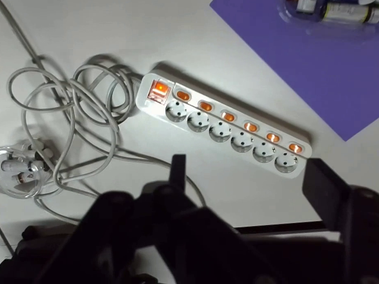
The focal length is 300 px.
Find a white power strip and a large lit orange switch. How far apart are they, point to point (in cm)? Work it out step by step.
White power strip: pixel (231, 127), depth ~ 51.1 cm
Large lit orange switch: pixel (159, 91), depth ~ 50.9 cm
Difference in the image plane ~ 13.8 cm
Depth difference = 51.1 - 50.9 = 0.2 cm
Distance = sqrt(difference in the image plane**2 + depth difference**2) = sqrt(13.8**2 + 0.2**2) = 13.8 cm
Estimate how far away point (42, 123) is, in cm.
62.2
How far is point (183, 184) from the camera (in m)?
0.131
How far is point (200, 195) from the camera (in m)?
0.621
